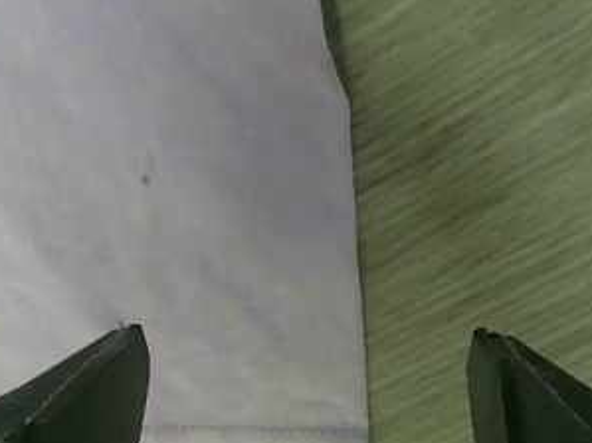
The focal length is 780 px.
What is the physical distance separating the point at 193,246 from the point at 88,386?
0.240ft

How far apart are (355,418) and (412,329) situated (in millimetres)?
27

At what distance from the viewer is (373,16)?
164 millimetres

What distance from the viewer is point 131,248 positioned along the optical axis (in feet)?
0.618

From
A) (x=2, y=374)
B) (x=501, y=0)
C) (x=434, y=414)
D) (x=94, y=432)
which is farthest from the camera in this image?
(x=2, y=374)

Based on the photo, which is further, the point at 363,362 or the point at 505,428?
the point at 363,362

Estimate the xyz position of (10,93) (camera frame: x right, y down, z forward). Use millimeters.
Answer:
(-67, -30, 186)

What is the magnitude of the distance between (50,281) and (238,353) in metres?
0.051

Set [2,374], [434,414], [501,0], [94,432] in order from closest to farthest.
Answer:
[94,432], [501,0], [434,414], [2,374]

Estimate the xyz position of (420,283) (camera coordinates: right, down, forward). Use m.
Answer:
(0.028, 0.014, 0.174)

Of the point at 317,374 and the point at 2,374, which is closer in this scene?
the point at 317,374

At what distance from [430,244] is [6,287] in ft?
0.353

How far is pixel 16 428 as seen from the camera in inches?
3.77

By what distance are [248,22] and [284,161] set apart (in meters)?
0.031

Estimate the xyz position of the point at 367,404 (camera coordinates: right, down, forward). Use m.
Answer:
(0.017, 0.044, 0.184)

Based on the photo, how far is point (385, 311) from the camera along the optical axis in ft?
0.583

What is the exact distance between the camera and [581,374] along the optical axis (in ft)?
0.561

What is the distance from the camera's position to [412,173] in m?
0.169

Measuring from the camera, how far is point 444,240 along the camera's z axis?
0.561ft

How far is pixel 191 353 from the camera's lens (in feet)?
0.627

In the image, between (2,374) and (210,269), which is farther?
(2,374)

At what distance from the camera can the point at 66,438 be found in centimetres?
10.2
